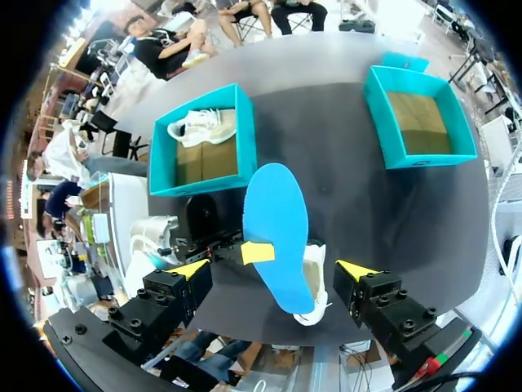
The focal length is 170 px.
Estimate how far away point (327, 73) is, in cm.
49.1
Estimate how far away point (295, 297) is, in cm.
22.6
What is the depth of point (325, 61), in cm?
49.2
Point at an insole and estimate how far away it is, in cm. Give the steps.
Location: (280, 233)
Edge pixels: (249, 241), (308, 237)
Size in pixels = √((308 - 249)² + (241 - 237)²) = 59 px
Physical size ≈ 7.7 cm
Depth = focal length × physical size / size in pixels = 170 × 7.7 / 59 = 22.2 cm
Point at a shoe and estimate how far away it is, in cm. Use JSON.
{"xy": [314, 285], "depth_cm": 40.2}
